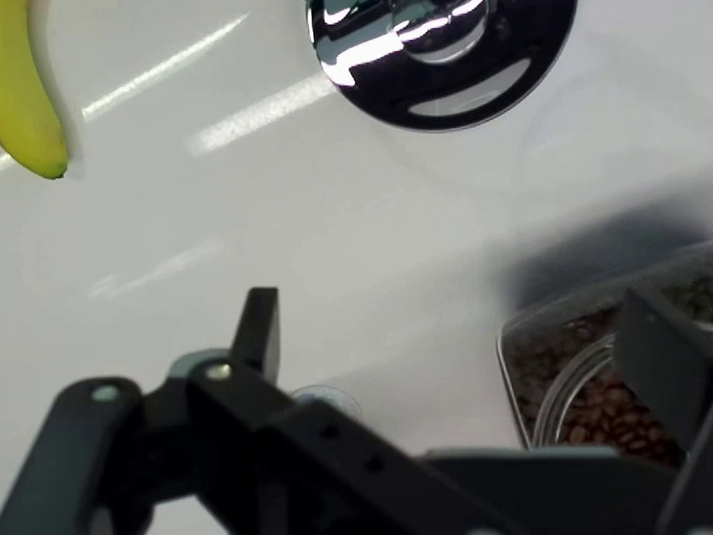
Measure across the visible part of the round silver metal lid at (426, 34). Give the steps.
Physical size ≈ 12.9 cm
Edge pixels: (310, 34), (567, 34)
Apparent size = 567 - 310 = 257 px
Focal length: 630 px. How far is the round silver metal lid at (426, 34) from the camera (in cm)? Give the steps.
Distance from the camera = focal length * physical size / apparent size = 630 * 12.9 / 257 = 31.6 cm
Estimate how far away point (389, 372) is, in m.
0.441
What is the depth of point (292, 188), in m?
0.377
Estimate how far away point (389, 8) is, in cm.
31.5
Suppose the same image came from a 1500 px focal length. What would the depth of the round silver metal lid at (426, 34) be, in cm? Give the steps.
Distance from the camera = focal length * physical size / apparent size = 1500 * 12.9 / 257 = 75.3 cm
